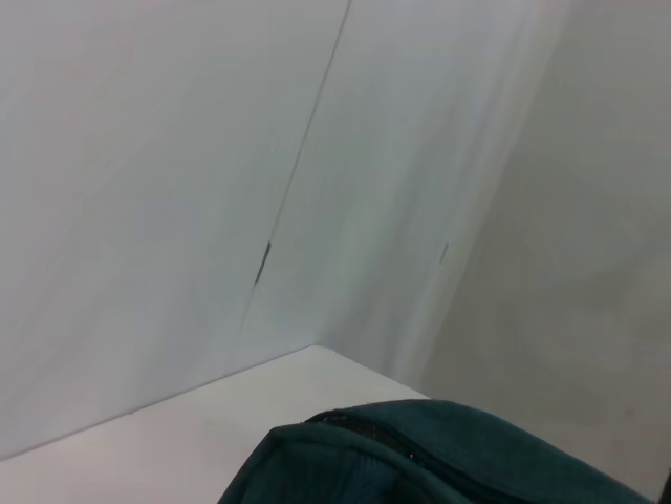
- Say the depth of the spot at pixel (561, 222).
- Around 153.9 centimetres.
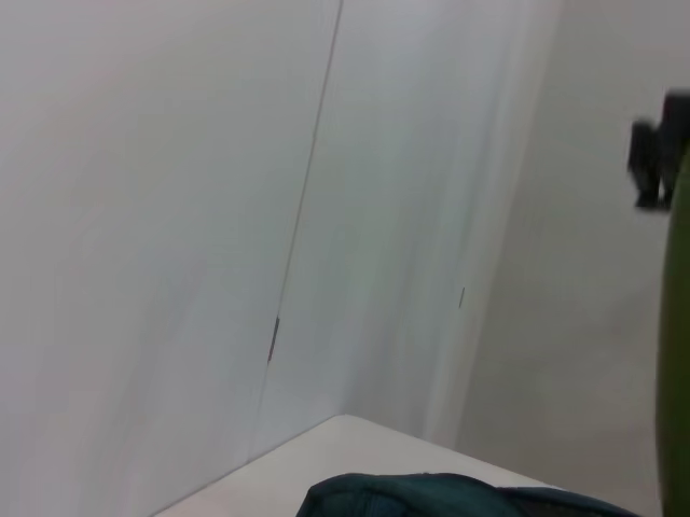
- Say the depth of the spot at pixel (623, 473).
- Around 151.1 centimetres.
